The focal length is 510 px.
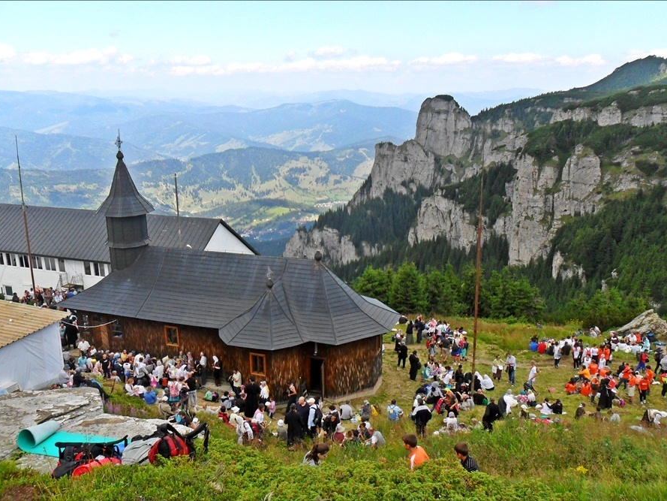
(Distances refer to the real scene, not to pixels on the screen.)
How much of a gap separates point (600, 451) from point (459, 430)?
4.46 metres

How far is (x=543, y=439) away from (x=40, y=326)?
1471 centimetres

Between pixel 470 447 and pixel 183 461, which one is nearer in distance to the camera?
pixel 183 461

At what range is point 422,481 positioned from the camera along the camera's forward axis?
9.47 m

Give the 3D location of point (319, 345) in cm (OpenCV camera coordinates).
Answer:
(-57, 397, 2148)

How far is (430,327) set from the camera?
1100 inches

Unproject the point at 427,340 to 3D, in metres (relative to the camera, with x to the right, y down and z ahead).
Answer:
(5.03, 4.84, 27.48)

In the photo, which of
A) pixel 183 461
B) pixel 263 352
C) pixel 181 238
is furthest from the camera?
pixel 181 238

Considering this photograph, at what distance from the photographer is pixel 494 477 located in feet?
31.9

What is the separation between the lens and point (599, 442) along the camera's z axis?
12.2 metres

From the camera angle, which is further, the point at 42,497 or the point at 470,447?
the point at 470,447

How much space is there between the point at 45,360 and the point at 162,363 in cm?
634

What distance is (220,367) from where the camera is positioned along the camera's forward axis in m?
22.5

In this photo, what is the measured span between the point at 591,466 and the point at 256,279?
15.7 meters

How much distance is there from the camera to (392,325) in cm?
2237

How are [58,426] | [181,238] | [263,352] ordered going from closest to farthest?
[58,426]
[263,352]
[181,238]

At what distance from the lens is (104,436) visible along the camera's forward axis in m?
11.9

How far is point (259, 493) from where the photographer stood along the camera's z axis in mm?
9445

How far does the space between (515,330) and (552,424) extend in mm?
18461

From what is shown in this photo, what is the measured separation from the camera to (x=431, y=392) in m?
19.5

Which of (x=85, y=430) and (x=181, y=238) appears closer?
(x=85, y=430)

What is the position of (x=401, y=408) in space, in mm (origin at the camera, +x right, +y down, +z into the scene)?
(2681, 6264, 20355)

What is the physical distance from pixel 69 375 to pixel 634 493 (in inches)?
700
